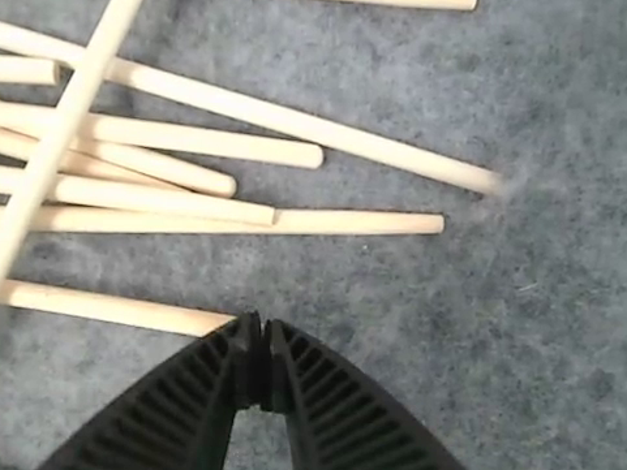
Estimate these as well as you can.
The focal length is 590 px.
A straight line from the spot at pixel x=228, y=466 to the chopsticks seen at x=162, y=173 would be 6.7 cm long.
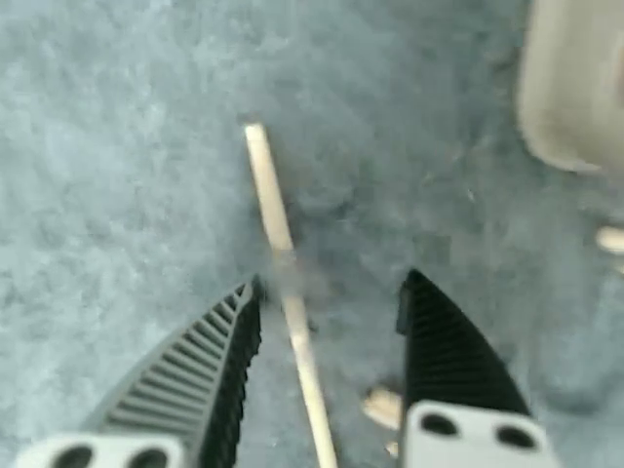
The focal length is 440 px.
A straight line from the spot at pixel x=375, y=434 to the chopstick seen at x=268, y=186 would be 8.6 cm long.
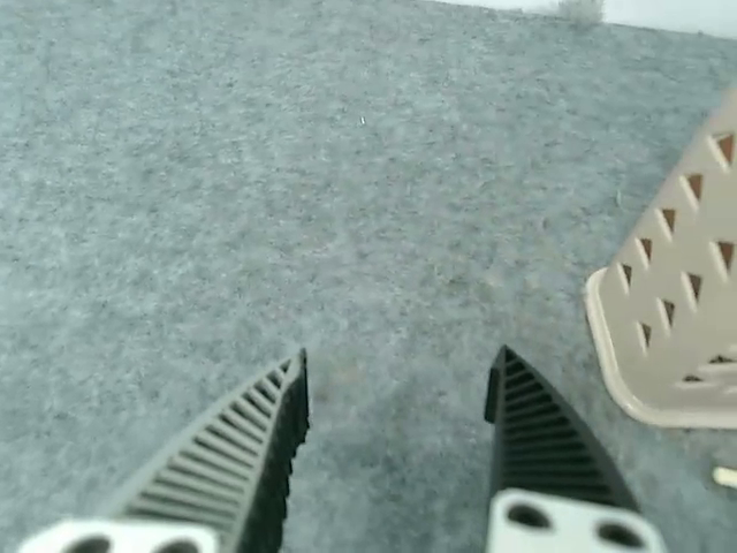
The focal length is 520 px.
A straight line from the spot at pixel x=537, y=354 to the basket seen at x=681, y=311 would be 5.7 cm long.
